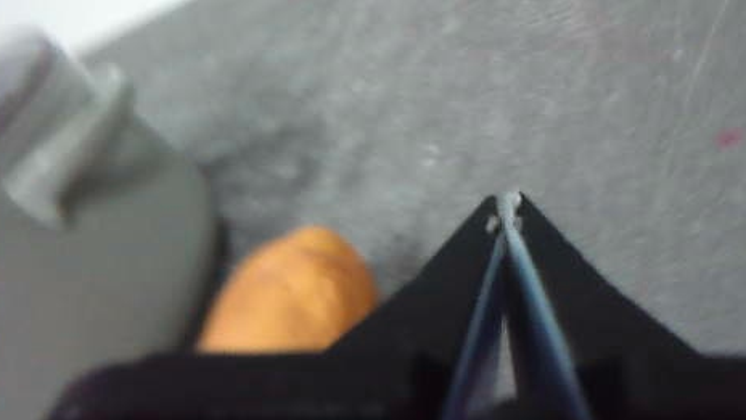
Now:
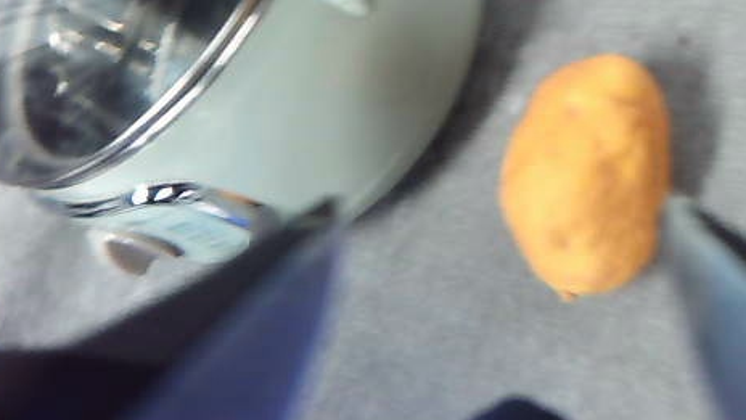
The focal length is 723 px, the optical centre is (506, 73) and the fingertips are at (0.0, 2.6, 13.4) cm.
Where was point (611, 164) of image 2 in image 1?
[298, 303]
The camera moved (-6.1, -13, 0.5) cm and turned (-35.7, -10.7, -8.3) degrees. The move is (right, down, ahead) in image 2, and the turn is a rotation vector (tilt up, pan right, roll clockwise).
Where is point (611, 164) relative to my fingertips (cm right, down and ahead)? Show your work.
In image 1: (298, 303)
Lens distortion: small
With the camera's turn undone = (298, 303) rotated by (35.7, 10.7, 8.3) degrees = (444, -185)
Shift in y = -185 - 164 = -349 px
Pixels from centre = -185 - 73 = -258 px
Depth = (focal length * move down - pixels from centre * move ahead) / shift = (723 * (-13) - (-258) * 0.5) / (-349) = (-9399 - (-129)) / (-349) = -9270 / (-349) = 26.6 cm
Right of the camera = (x - centre x) * depth / focal length = (611 - 506) * 26.6 / 723 = 3.9 cm
Down from the camera = (y - centre y) * depth / focal length = (164 - 73) * 26.6 / 723 = 3.3 cm
Offset = (right, down, depth) - fingertips = (3.9, 3.3, 26.6) - (0.0, 2.6, 13.4) = (3.9, 0.7, 13.2) cm
If I closed now, would that point be between the fingertips? no
